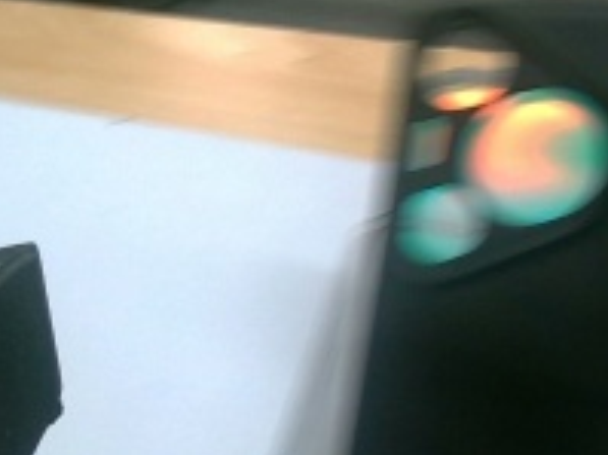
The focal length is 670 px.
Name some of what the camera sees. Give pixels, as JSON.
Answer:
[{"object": "phone", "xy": [542, 355]}]

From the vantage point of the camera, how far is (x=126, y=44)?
405 mm

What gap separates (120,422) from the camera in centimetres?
23.3

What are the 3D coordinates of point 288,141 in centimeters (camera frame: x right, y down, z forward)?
(-0.7, -4.1, 33.1)

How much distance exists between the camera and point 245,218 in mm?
279

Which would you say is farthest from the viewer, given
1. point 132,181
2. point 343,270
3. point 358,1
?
point 358,1

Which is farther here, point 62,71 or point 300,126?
point 62,71

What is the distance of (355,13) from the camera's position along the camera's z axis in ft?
4.827

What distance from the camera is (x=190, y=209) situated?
0.944 feet

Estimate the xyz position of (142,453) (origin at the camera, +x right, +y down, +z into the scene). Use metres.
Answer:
(-0.055, 0.077, 0.224)

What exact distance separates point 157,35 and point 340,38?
0.112 m

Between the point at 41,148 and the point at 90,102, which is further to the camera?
the point at 90,102

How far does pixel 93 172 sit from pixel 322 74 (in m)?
0.128

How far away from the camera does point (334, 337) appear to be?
23.7cm

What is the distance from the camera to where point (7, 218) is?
30.5 cm

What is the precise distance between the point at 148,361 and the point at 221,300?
35 mm

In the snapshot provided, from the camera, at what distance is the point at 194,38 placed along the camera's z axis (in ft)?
1.305

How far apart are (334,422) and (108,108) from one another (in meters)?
0.232
